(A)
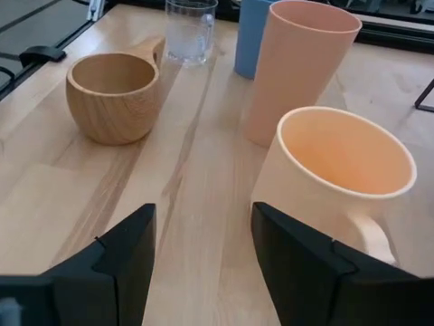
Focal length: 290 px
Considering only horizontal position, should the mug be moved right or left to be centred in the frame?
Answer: Right
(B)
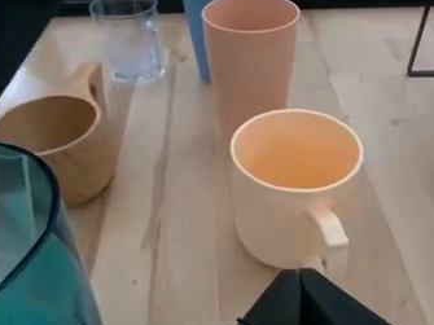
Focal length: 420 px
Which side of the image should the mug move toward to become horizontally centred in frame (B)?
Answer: Left
